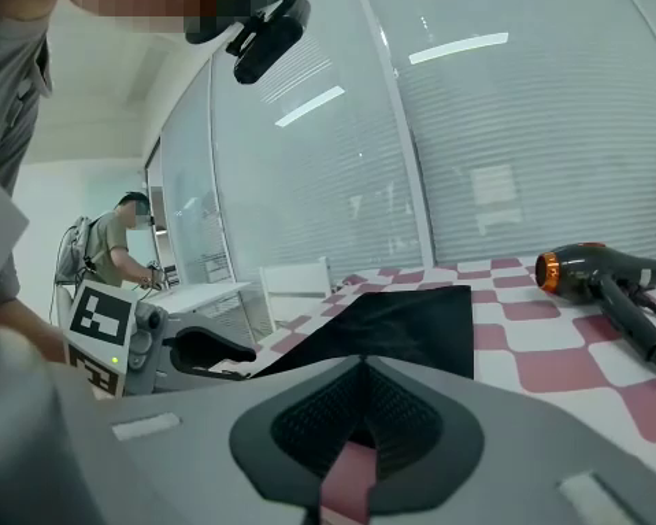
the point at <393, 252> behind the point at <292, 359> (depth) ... 373 mm
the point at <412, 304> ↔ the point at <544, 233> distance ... 464 mm
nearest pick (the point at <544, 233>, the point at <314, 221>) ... the point at <544, 233>
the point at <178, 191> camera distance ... 1509 mm
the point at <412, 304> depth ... 357 mm
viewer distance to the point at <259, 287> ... 1113 mm
